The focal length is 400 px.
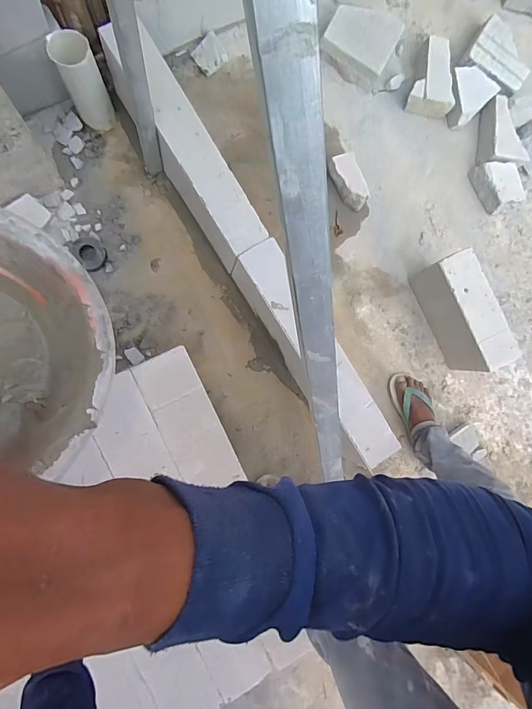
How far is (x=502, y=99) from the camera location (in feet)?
3.914

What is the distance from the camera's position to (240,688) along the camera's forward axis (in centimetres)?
71.2

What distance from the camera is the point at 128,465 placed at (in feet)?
2.221

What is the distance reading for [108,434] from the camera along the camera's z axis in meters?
0.677

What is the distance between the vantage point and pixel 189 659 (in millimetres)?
700

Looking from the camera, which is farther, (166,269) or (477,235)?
(477,235)

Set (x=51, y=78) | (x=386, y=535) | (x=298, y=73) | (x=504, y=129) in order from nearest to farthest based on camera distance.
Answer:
1. (x=386, y=535)
2. (x=298, y=73)
3. (x=51, y=78)
4. (x=504, y=129)

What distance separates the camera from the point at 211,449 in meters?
0.710

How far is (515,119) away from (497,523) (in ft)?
4.736

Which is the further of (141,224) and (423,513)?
(141,224)

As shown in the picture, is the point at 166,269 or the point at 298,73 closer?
the point at 298,73

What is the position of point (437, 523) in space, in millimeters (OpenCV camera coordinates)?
(78, 76, 183)

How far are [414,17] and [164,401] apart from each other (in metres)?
1.377

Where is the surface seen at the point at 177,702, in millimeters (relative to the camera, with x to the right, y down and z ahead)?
(-149, 589, 685)

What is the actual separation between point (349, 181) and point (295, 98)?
969 millimetres

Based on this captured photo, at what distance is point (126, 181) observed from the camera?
107.5cm

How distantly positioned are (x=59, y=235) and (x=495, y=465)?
137.7 cm

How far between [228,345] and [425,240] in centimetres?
67.5

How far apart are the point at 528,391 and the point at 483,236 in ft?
1.636

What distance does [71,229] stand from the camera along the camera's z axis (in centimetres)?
105.5

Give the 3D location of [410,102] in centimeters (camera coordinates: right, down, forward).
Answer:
(42.6, -74.3, 119.5)

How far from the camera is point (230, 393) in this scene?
3.651ft

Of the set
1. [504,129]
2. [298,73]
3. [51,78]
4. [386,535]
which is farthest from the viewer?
[504,129]
